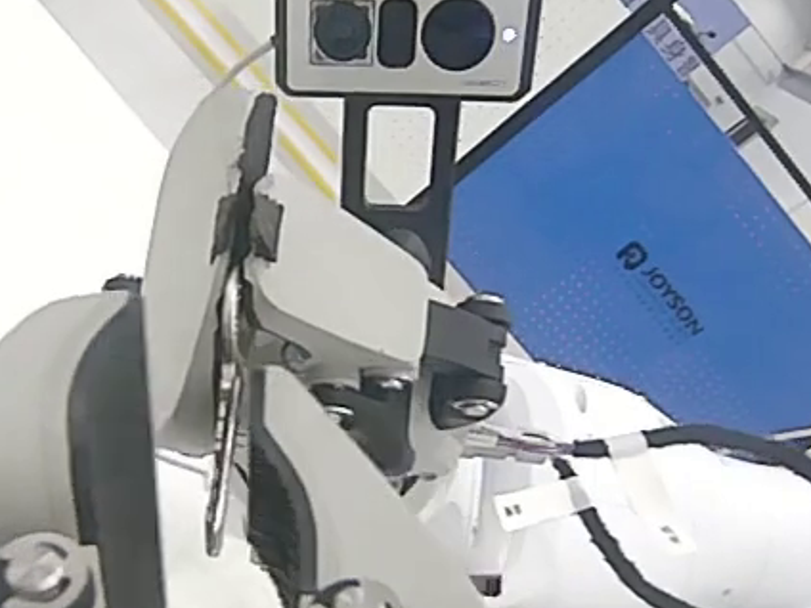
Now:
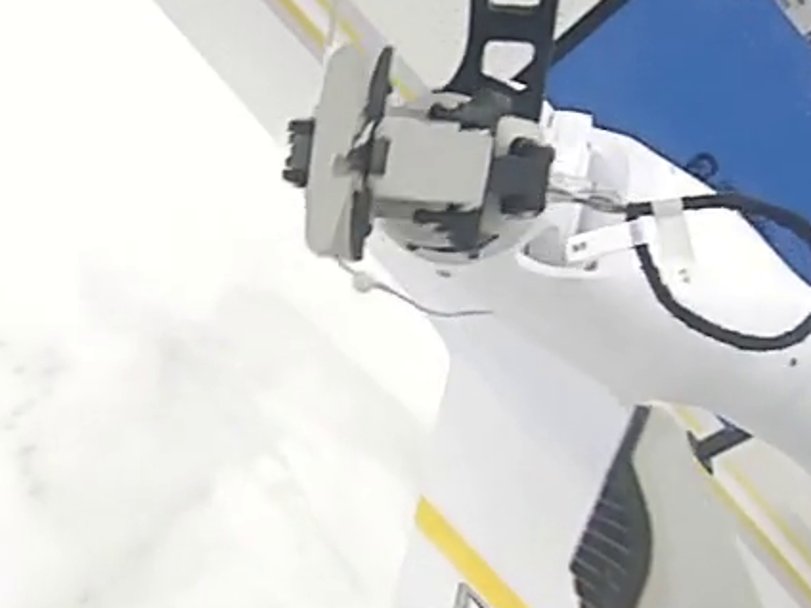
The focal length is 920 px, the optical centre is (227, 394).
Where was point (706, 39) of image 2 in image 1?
[634, 135]
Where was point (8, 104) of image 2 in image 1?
out of view
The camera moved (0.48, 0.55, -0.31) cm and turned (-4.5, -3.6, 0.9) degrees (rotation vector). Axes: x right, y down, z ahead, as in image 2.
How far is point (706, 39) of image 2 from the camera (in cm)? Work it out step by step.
Same point in image 1: (634, 135)
Lens distortion: too large to triangulate
Depth ≈ 262.5 cm
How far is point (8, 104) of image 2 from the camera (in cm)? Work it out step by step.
Same point in image 1: out of view, so can't triangulate
Depth ≈ 49.6 cm
